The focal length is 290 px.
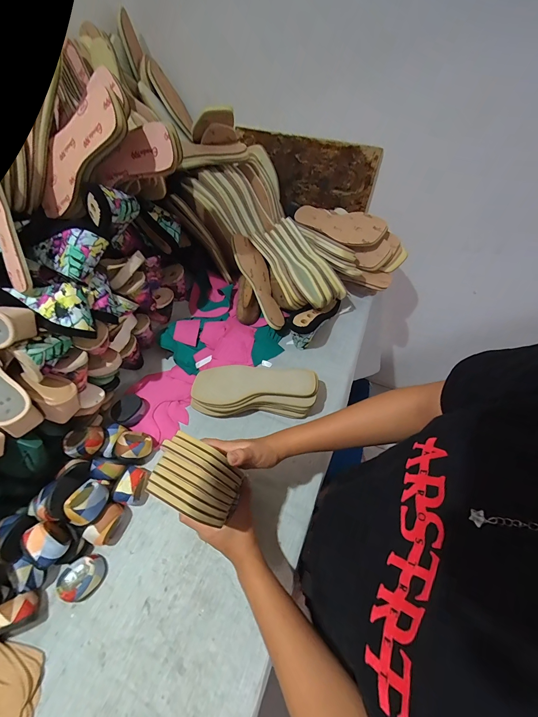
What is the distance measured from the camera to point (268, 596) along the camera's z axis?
356 mm

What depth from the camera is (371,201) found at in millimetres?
727

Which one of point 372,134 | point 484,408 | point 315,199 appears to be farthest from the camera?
point 315,199

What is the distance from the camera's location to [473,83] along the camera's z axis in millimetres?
278

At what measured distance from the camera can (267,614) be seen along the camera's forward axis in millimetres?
343

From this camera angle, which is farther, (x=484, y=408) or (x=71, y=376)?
(x=71, y=376)

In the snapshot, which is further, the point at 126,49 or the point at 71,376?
the point at 126,49

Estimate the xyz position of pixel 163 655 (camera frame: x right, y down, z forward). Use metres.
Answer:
(-0.152, 0.428, 0.420)

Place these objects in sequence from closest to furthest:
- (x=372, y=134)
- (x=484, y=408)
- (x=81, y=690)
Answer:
(x=484, y=408) < (x=81, y=690) < (x=372, y=134)

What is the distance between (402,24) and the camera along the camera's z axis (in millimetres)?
246

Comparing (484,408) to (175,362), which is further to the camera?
(175,362)

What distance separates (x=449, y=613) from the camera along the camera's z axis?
0.506ft

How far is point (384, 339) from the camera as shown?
118.8 cm

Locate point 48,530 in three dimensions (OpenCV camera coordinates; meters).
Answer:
(-0.343, 0.267, 0.453)

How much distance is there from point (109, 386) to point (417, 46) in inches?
26.11

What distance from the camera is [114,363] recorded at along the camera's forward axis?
561 mm

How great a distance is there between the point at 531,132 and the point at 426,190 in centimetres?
19.7

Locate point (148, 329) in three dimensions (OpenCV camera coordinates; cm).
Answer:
(-27.1, -6.5, 65.8)

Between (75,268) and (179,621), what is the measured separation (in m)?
0.569

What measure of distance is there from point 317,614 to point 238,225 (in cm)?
74.8

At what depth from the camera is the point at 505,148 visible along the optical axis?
41.1 centimetres

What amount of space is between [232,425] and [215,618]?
30.1cm
